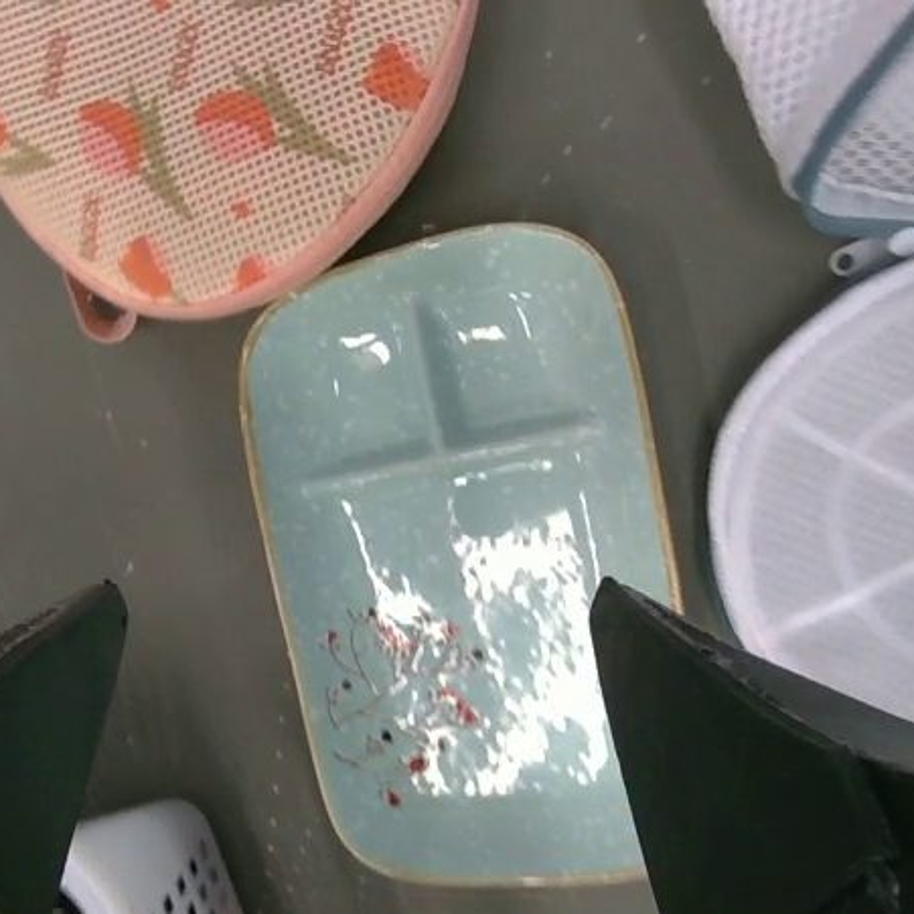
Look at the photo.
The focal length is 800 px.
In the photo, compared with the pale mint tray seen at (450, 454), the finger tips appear lower.
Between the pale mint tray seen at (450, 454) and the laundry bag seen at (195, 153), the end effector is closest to the pale mint tray.
